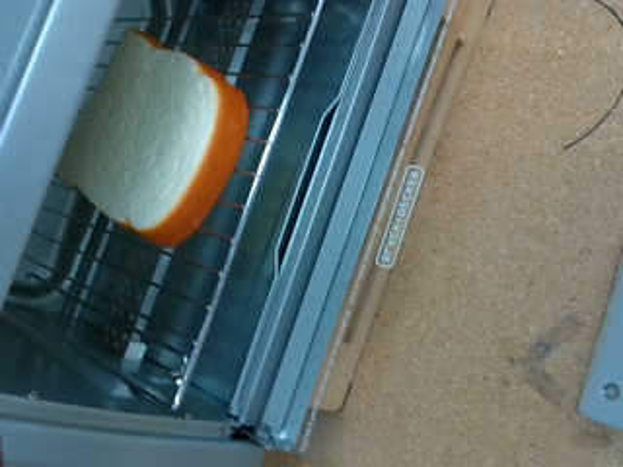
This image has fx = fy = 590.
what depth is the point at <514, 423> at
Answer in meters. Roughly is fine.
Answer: 0.33 meters
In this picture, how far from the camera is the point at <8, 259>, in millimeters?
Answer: 239 millimeters
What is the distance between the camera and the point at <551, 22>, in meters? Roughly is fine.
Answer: 0.38 meters
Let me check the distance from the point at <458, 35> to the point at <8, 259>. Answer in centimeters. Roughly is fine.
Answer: 30 centimeters
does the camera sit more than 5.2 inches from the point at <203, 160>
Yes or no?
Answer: yes
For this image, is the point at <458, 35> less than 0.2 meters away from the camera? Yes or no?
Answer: no
